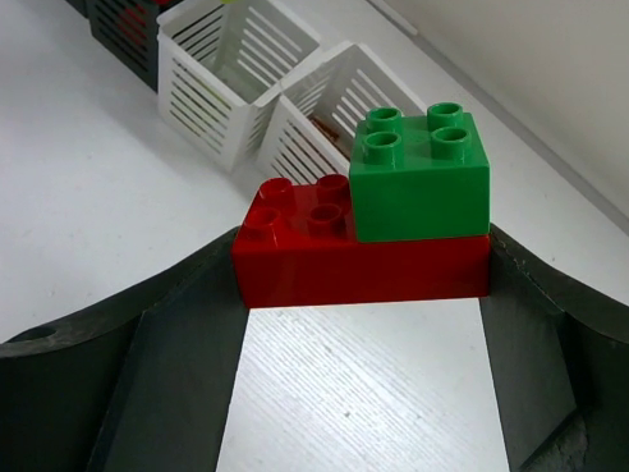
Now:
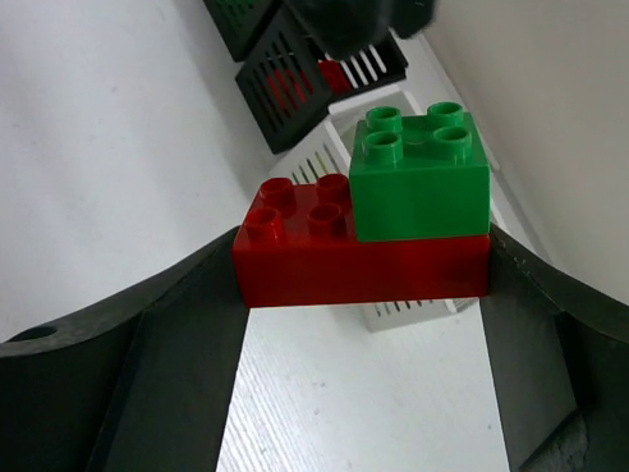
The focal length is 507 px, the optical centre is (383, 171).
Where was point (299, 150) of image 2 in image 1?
[162, 75]
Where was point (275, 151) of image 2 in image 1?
[154, 88]
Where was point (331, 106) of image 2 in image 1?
[159, 17]
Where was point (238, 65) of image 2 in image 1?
[88, 23]
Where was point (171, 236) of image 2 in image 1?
[75, 203]
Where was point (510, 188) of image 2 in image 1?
[435, 47]
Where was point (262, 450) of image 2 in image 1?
hidden
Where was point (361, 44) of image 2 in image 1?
moved
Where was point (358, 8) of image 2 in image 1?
moved
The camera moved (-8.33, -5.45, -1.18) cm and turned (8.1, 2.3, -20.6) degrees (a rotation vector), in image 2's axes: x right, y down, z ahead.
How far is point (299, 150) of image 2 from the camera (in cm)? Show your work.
Match in image 1: (162, 75)
Lens distortion: small
With the camera's turn undone = (162, 75) rotated by (-8.1, -2.3, 20.6) degrees = (179, 71)
Disparity in x = 179 - 299 = -120 px
Pixels from centre = 179 - 383 = -204 px
Depth = (focal length * move right - pixels from centre * move ahead) / disparity = (507 * (-8.33) - (-204) * (-1.18)) / (-120) = (-4223.31 - 240.72) / (-120) = -4464.03 / (-120) = 37.2 cm
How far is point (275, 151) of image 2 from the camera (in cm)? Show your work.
Match in image 1: (154, 88)
Lens distortion: small
With the camera's turn undone = (154, 88) rotated by (-8.1, -2.3, 20.6) degrees = (167, 80)
Disparity in x = 167 - 275 = -108 px
Pixels from centre = 167 - 383 = -216 px
Depth = (focal length * move right - pixels from centre * move ahead) / disparity = (507 * (-8.33) - (-216) * (-1.18)) / (-108) = (-4223.31 - 254.88) / (-108) = -4478.19 / (-108) = 41.5 cm
